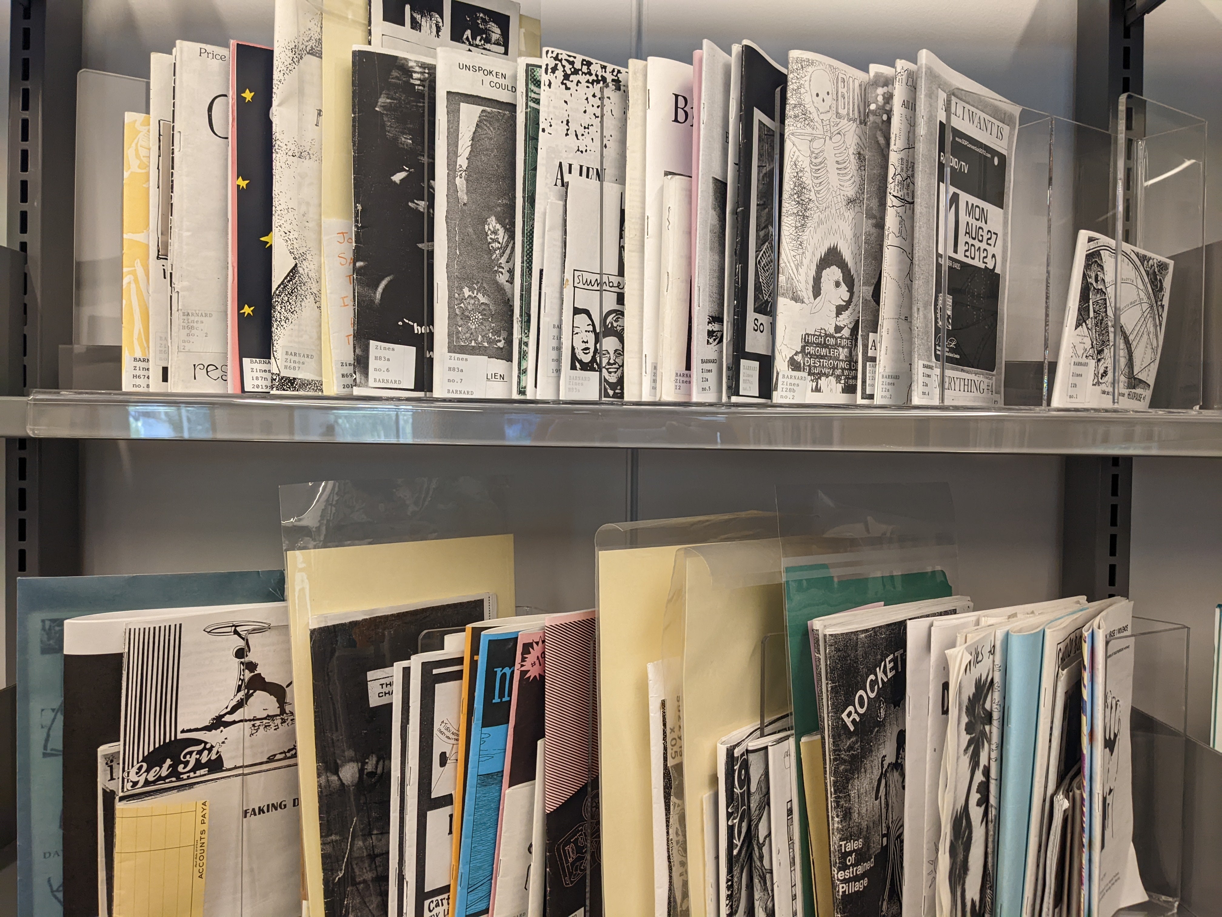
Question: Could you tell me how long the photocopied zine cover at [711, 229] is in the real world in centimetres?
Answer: 21.6 cm

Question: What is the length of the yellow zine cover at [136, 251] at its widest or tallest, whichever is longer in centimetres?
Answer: 17.8 cm

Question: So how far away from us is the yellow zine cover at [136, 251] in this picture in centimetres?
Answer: 54.6 cm

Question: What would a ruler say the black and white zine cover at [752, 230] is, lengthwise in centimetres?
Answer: 21.3 cm

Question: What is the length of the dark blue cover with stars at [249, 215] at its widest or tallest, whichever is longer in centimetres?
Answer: 21.0 cm

